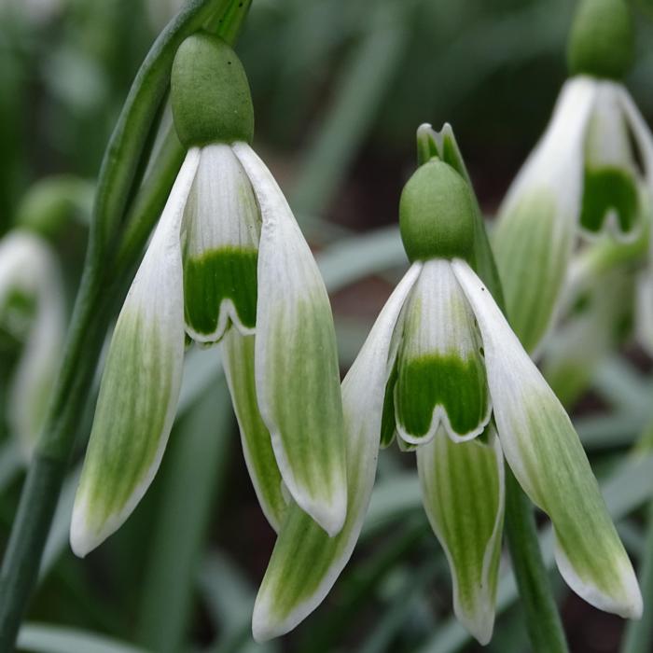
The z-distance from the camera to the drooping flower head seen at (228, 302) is 0.124 meters.
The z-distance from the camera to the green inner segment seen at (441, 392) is 0.123 meters.
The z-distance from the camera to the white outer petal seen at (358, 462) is 0.122 meters.
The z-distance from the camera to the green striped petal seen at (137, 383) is 0.119 meters.
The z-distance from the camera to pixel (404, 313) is 0.125 meters.
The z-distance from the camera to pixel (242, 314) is 0.124 meters.
